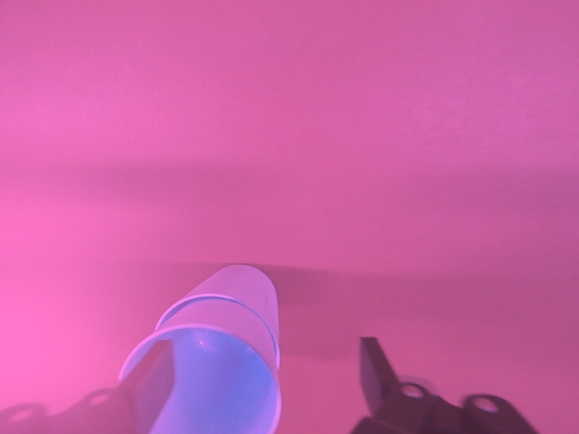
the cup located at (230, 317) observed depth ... 16.9 cm
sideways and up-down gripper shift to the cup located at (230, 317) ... 1.8 cm to the left; 1.1 cm up
